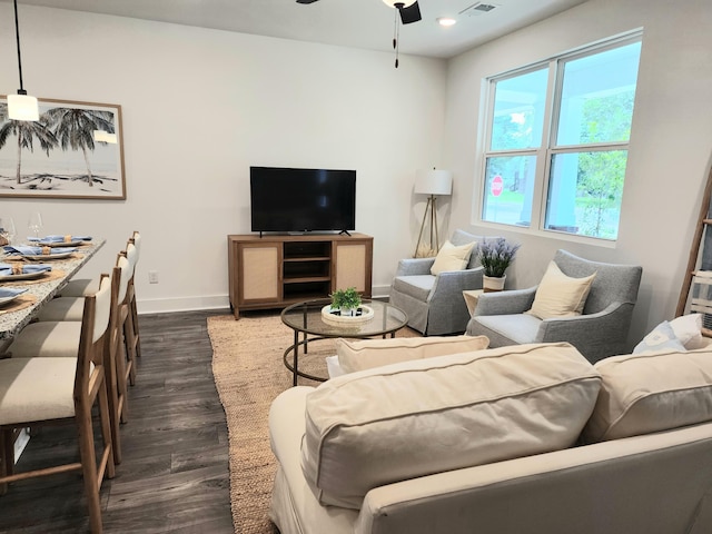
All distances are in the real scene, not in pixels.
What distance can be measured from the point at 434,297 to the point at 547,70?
232 cm

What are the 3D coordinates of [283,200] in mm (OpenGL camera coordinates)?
(-749, 680, -4773)

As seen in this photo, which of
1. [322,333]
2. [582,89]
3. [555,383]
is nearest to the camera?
[555,383]

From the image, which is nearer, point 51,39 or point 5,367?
point 5,367

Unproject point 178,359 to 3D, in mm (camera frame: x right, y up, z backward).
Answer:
(-1351, -707, -3537)

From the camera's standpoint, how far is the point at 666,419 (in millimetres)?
1210

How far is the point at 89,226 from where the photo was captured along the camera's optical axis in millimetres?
4426

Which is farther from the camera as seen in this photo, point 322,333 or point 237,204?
point 237,204

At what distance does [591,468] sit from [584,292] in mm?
2392

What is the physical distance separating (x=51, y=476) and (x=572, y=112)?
174 inches

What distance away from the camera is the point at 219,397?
296cm

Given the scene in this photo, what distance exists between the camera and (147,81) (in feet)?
14.5

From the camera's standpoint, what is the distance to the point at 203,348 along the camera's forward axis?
379 cm

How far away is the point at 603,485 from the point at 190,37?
15.9ft

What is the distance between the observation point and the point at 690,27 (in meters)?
2.99

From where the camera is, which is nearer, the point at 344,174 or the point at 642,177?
the point at 642,177

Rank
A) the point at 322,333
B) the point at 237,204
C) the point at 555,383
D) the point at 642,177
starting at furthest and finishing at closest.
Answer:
the point at 237,204 > the point at 642,177 > the point at 322,333 > the point at 555,383

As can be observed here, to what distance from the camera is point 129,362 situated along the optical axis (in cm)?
311

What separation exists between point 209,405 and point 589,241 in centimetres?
316

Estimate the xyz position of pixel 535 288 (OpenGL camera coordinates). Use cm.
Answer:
(141, -17, -366)

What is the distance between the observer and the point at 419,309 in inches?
166

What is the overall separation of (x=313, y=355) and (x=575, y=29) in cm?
340

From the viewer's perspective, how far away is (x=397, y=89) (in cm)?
533
